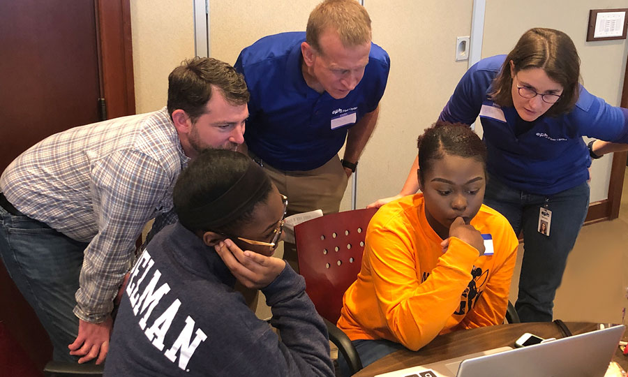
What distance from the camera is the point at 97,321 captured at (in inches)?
68.3

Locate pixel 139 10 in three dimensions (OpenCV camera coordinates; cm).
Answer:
(-76, -78, 250)

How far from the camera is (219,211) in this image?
1.10 metres

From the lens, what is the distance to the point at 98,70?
2.52 meters

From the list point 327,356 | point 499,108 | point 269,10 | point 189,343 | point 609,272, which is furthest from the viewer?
point 609,272

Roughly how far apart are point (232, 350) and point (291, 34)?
153 cm

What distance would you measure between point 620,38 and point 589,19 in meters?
0.38

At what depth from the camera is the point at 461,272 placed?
1.42 metres

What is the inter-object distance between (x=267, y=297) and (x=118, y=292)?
2.71 feet

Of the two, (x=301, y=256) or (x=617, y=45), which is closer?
(x=301, y=256)

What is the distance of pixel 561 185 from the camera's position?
2.21 meters

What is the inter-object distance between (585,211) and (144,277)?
5.89 ft

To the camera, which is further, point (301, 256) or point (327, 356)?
point (301, 256)

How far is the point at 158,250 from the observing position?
116 cm

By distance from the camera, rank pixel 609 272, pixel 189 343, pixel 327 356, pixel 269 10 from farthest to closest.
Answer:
pixel 609 272 > pixel 269 10 > pixel 327 356 > pixel 189 343

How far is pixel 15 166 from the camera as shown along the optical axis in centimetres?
190

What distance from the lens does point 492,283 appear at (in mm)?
1651

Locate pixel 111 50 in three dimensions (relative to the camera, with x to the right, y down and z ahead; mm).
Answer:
(-872, -593, 2461)

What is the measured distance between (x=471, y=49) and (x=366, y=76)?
142 centimetres

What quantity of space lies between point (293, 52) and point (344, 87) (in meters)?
0.28

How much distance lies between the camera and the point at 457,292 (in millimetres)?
1422

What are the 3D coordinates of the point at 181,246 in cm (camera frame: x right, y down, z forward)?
(-26, 11, 112)

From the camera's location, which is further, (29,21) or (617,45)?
(617,45)
